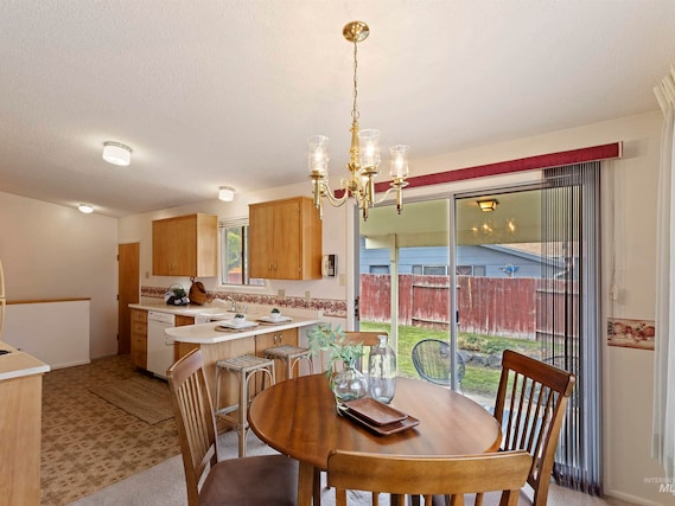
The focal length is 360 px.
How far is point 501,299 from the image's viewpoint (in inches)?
112

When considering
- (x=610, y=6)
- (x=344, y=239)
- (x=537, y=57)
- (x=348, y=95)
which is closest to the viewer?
(x=610, y=6)

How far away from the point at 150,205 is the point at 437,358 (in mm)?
4567

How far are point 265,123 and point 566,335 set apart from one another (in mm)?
2515

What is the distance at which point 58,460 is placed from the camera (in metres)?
2.58

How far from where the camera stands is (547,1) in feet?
4.85

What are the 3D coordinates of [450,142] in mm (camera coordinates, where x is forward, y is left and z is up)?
(2792, -852, 839)

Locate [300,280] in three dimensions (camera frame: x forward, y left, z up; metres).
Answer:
(3.72, 0.39, -0.28)

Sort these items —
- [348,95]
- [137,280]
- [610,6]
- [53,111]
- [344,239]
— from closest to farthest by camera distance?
1. [610,6]
2. [348,95]
3. [53,111]
4. [344,239]
5. [137,280]

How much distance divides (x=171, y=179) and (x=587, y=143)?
388cm

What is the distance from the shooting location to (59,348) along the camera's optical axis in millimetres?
4979

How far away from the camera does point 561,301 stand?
2467 mm

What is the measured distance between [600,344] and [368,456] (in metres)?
2.21

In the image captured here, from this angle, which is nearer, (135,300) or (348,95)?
(348,95)

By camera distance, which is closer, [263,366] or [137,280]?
[263,366]

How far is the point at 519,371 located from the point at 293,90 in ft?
6.51

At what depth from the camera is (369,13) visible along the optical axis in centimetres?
154

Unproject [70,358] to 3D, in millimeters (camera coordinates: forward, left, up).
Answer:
(5077, 3883, -1535)

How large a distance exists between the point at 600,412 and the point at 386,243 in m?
1.97

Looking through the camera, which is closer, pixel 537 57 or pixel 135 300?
pixel 537 57

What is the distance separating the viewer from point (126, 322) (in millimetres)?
6035

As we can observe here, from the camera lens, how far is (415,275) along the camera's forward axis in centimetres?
329

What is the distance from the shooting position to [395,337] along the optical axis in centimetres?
343
